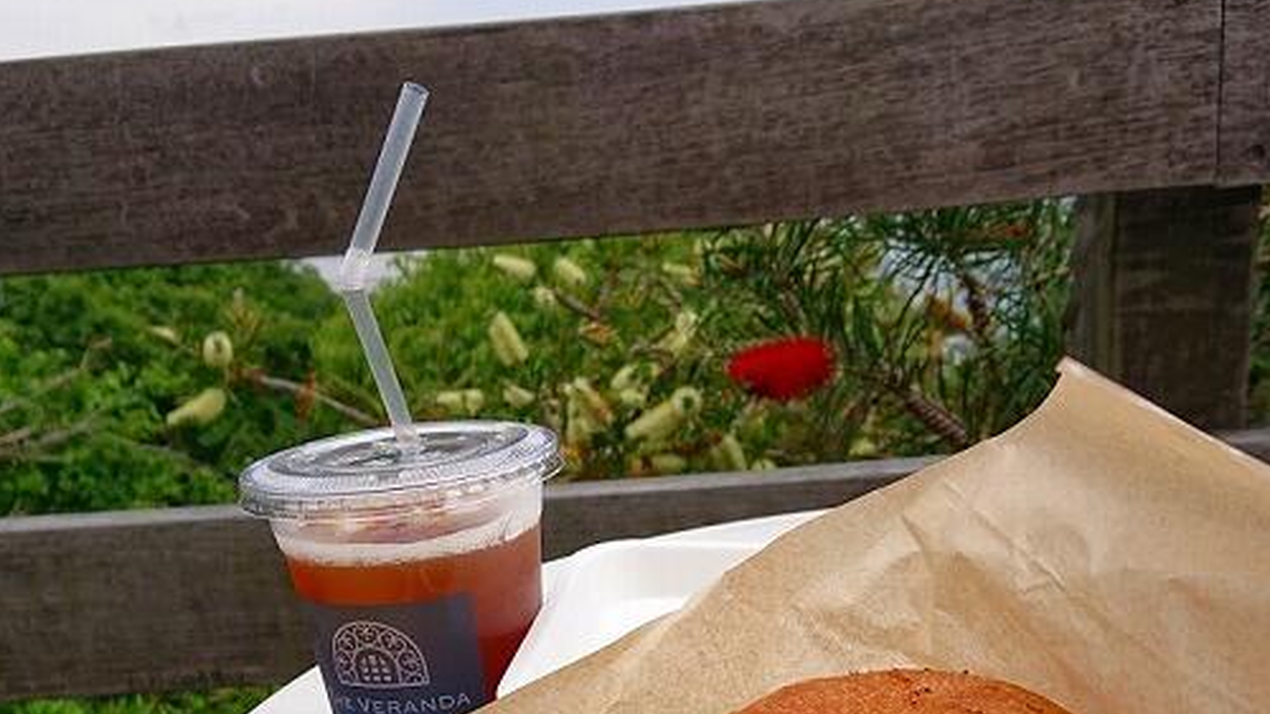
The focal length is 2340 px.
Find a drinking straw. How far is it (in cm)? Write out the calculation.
Position in the image: (367, 260)
Endpoints: (394, 438), (402, 85)
Size in the image = sqrt((402 - 394)^2 + (438 - 85)^2) = 353 px
True size: about 10.0 cm
Depth = focal length * true size / size in the image = 2340 * 10.0 / 353 = 66.3 cm
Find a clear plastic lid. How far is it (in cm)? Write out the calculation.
Position in the image: (397, 468)
Endpoints: (240, 491), (560, 448)
Size in the image = sqrt((560 - 240)^2 + (491 - 448)^2) = 323 px
True size: about 9.1 cm
Depth = focal length * true size / size in the image = 2340 * 9.1 / 323 = 65.9 cm
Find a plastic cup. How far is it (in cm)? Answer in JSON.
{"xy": [410, 567], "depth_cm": 64.3}
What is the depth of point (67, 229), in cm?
89.0
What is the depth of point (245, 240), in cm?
89.0
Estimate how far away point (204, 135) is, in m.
0.875
